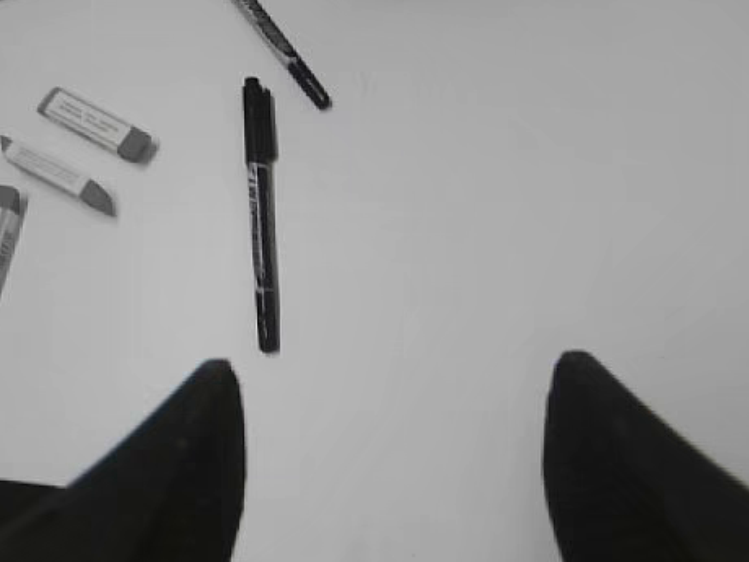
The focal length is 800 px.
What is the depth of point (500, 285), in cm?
38.3
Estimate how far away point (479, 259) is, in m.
0.39
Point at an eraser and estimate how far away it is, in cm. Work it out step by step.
Position in the image: (119, 137)
Endpoints: (45, 98), (147, 152)
Apparent size = sqrt((147 - 45)**2 + (152 - 98)**2) = 115 px
Real size ~ 6.2 cm
Distance = focal length * real size / apparent size = 800 * 6.2 / 115 = 43.1 cm
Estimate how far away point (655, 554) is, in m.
0.08
